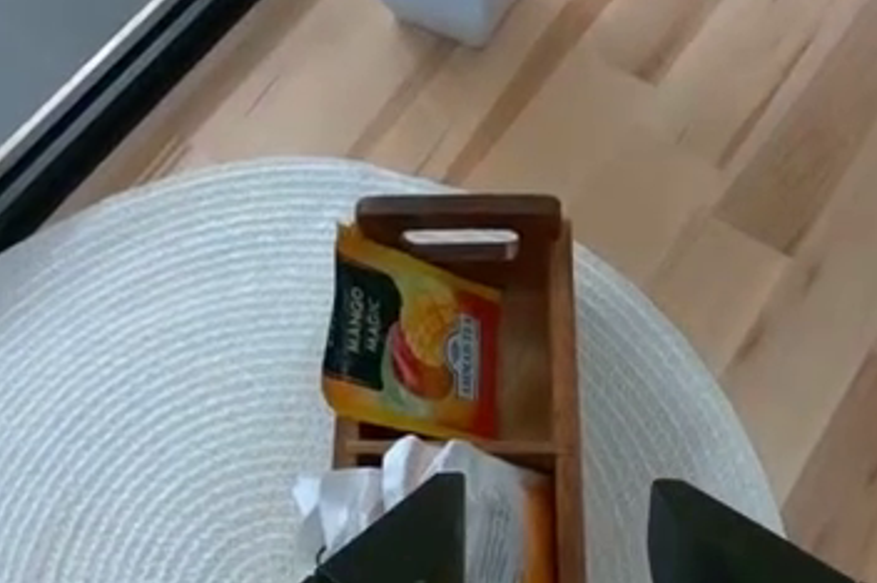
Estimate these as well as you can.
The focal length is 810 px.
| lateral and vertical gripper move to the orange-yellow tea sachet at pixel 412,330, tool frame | Left 4 cm; down 3 cm |
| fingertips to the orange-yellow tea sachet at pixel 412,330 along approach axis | 18 cm |
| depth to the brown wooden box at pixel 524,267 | 31 cm |
